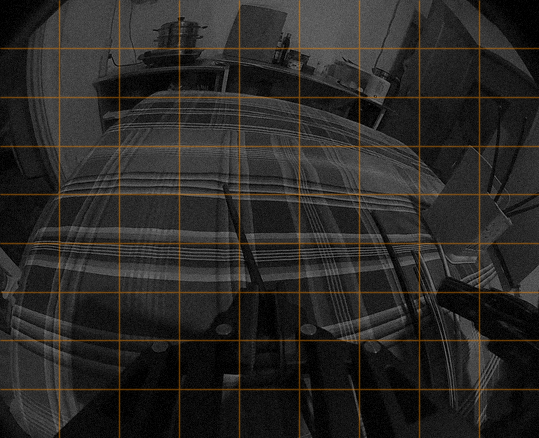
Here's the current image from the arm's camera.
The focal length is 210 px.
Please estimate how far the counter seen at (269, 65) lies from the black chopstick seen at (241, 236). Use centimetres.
Approximately 120.4cm.
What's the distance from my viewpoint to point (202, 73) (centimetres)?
Approximately 79.8cm.
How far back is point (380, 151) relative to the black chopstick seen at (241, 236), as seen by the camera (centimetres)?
Approximately 20.9cm.
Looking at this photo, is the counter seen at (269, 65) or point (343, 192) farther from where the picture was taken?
The counter seen at (269, 65).
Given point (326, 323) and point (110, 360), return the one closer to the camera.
Point (110, 360).
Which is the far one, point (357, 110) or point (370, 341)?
Point (357, 110).
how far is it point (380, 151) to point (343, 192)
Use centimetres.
Approximately 24.4cm.
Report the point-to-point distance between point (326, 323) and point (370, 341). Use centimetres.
Approximately 6.2cm.
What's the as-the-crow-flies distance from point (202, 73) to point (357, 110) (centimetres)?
Approximately 118.2cm.
